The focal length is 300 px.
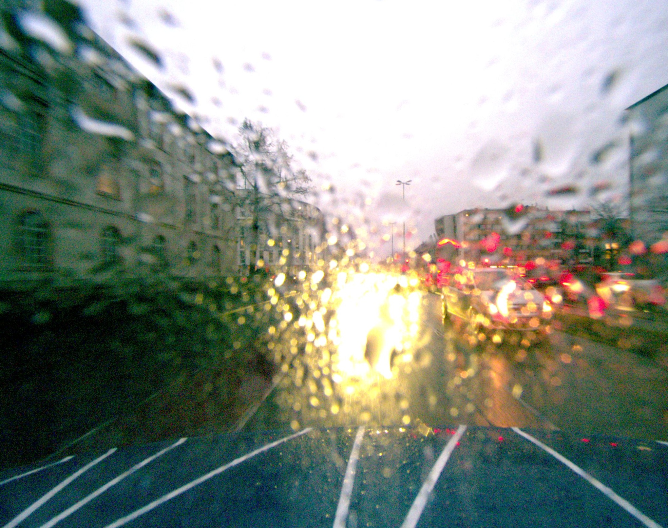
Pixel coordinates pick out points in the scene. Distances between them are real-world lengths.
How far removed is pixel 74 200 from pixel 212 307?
24.6 ft

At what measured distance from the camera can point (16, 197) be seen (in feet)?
41.1

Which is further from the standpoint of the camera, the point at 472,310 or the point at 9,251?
the point at 9,251

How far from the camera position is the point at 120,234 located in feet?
56.2

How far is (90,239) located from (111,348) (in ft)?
34.7

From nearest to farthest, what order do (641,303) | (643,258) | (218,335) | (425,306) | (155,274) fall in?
(218,335) < (641,303) < (155,274) < (425,306) < (643,258)

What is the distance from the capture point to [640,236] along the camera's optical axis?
27491 millimetres

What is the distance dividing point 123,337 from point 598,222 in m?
43.9

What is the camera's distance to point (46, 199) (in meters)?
13.5

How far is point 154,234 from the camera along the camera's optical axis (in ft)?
64.4

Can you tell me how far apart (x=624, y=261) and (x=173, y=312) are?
125 feet

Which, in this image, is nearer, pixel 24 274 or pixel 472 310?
pixel 472 310

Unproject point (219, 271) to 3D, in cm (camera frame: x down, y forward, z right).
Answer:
(75, 2718, -984)

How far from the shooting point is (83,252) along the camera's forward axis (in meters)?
15.0

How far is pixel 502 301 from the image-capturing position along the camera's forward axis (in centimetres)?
667

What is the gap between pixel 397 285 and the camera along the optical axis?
2398 centimetres

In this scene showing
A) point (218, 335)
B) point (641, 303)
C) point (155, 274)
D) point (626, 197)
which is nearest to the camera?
point (218, 335)

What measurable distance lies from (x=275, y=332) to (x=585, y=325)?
28.0 feet

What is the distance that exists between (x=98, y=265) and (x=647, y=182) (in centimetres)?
4473

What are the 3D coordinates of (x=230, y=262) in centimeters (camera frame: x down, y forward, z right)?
(-9, 2958, -963)

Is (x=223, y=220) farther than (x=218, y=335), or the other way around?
(x=223, y=220)

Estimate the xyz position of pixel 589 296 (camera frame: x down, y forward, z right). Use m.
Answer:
(1.58, 13.22, 12.44)

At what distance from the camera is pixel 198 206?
81.1ft
